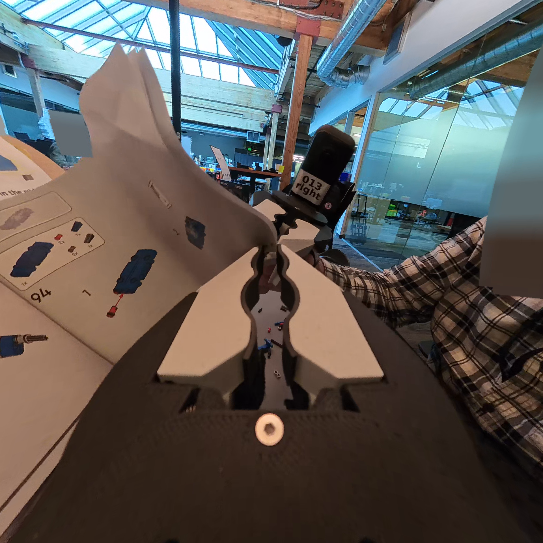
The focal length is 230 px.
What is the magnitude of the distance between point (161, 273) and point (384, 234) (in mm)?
4217

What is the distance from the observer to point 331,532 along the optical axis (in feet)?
0.121

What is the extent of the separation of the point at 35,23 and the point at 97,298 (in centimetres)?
841.9

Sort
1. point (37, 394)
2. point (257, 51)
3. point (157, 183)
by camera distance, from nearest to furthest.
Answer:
point (37, 394)
point (157, 183)
point (257, 51)

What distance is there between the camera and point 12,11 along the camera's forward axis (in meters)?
4.540

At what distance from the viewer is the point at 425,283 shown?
0.460 metres

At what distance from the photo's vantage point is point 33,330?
118mm

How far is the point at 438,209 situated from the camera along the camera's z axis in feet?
8.679

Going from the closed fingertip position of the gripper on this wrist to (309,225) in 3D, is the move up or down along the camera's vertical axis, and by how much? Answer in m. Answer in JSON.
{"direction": "up", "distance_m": 0.031}

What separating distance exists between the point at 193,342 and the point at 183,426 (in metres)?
0.027

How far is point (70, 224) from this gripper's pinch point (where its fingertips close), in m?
0.141

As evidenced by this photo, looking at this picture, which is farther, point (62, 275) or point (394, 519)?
point (62, 275)

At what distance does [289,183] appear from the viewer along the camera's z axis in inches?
141.34

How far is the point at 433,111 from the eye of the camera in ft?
8.752

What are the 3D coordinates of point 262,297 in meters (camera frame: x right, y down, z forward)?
(-0.025, 0.073, 0.635)

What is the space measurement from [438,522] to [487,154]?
311.7 centimetres

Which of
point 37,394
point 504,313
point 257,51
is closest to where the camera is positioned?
point 37,394

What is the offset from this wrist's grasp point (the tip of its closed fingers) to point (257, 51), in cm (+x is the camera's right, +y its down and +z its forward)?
(-28.9, -452.3, 454.5)

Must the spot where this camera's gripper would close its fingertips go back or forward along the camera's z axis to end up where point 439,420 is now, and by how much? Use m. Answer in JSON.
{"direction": "back", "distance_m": 0.097}

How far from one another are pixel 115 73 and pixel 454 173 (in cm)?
320.6

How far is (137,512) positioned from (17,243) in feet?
0.580

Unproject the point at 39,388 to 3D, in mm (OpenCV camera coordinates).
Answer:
(-106, 54, 104)

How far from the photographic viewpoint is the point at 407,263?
0.494 metres

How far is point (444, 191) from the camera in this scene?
250.6 cm

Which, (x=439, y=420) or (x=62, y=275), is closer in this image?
(x=439, y=420)

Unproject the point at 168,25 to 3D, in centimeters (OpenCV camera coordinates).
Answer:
(-217.0, -517.8, 479.7)

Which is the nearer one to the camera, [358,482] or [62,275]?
[358,482]
